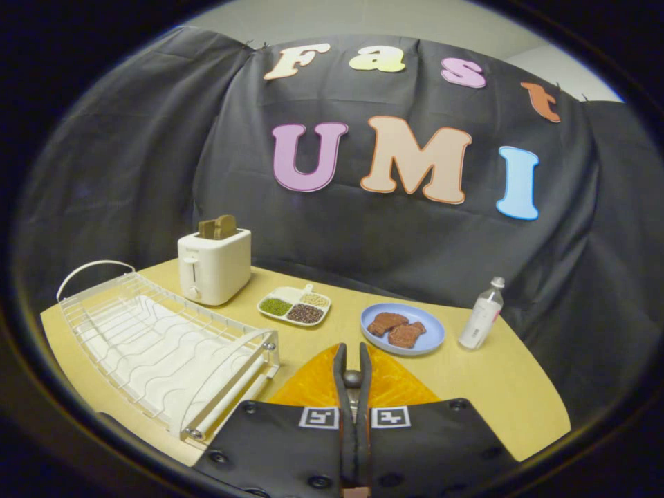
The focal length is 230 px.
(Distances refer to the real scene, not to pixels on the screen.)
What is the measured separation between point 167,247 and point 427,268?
3.712 ft

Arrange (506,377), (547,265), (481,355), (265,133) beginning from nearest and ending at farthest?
1. (506,377)
2. (481,355)
3. (547,265)
4. (265,133)

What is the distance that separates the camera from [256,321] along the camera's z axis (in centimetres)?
47.4

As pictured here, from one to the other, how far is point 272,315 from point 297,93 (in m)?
0.966

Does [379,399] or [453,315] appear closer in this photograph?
[379,399]

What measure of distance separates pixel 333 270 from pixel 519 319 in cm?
79.2

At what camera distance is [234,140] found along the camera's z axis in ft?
2.773

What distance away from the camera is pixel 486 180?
2.033 feet

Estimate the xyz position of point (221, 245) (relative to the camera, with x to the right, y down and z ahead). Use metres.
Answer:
(-0.254, -0.010, 0.477)

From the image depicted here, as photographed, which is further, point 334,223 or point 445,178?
point 334,223

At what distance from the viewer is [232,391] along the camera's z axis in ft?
0.756

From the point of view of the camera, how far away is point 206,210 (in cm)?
96.5

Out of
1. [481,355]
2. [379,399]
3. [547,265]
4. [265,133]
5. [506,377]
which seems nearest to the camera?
[379,399]

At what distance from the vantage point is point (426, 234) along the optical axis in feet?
2.402

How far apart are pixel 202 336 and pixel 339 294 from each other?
41.1 cm

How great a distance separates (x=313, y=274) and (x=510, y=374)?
2.572ft

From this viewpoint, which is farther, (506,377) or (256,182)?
(256,182)

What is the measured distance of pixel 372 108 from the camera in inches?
26.70

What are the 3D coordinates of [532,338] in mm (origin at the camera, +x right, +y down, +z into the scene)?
(836, 430, 595)

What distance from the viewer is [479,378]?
1.006 feet

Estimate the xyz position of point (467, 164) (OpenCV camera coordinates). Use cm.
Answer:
(45.7, -34.3, 63.2)

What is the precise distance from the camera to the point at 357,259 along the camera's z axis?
0.832 metres

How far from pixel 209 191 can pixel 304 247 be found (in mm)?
572
